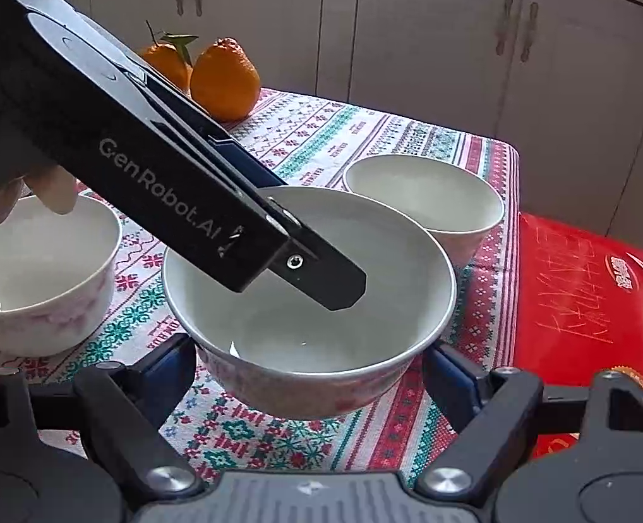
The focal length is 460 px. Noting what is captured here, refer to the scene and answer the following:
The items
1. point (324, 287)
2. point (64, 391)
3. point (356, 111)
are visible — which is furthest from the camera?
point (356, 111)

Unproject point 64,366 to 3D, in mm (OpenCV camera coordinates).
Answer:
(-140, 59, 225)

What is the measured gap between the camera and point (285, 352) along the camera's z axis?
17.5 cm

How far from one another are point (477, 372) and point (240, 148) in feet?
0.48

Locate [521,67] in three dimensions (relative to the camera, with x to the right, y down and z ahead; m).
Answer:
(0.467, -0.440, 0.955)

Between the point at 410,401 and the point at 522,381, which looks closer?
the point at 522,381

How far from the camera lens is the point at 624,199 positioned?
3.331 feet

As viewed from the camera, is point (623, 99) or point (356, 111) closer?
point (356, 111)

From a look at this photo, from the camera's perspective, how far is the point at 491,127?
3.479 ft

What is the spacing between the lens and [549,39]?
89.3 cm

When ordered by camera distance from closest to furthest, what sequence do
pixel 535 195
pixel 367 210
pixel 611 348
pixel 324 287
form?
1. pixel 324 287
2. pixel 367 210
3. pixel 611 348
4. pixel 535 195

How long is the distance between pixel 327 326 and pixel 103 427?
11.6 centimetres

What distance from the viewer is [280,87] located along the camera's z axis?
1.17 metres

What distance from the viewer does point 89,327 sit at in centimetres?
23.0

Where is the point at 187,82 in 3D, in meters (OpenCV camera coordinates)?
(-0.161, -0.215, 0.524)

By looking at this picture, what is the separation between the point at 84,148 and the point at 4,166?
6.1 cm

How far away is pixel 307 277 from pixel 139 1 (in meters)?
1.33

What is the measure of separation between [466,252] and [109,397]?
0.784ft

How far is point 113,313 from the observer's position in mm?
263

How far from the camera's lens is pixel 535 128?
3.361 feet

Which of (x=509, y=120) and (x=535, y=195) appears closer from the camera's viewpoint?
(x=509, y=120)

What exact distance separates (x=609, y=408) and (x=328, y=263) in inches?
3.42

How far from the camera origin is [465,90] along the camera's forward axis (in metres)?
1.03
